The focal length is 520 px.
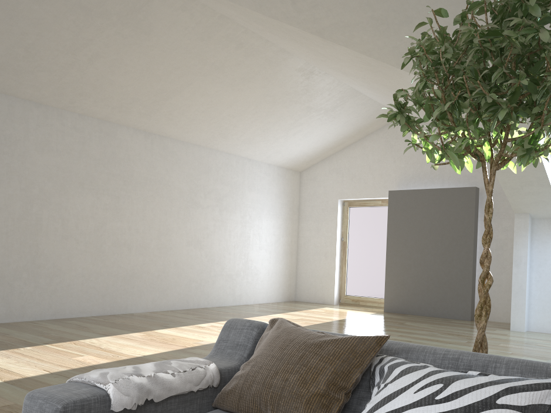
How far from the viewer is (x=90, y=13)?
5745 mm

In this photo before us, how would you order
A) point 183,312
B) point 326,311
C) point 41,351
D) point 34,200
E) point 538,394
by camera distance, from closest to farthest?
1. point 538,394
2. point 41,351
3. point 34,200
4. point 183,312
5. point 326,311

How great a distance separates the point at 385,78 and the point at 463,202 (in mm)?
3293

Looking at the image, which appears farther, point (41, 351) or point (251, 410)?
point (41, 351)

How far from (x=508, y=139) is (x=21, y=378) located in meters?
3.59

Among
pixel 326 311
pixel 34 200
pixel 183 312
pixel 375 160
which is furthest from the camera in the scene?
pixel 375 160

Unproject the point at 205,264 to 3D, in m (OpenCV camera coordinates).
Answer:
(-1.21, 1.01, 9.06)

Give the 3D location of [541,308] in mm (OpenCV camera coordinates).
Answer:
(3850, 1463, 7229)

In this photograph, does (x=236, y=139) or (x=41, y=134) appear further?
(x=236, y=139)

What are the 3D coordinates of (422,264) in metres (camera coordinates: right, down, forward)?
(2.59, 1.01, 9.00)

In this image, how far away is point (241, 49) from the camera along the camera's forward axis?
272 inches

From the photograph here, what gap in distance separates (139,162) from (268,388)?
689 centimetres

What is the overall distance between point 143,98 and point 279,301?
16.6 ft

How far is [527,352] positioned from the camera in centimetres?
547

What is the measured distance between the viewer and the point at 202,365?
1.83m

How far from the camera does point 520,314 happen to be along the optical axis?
725 centimetres

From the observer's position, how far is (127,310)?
7806mm

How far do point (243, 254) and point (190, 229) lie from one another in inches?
54.3

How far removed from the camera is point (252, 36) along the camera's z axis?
6706 mm

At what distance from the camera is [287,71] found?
7616 mm

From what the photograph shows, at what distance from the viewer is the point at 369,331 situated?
677cm

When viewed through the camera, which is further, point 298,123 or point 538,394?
point 298,123

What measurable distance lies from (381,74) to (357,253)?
4.90m
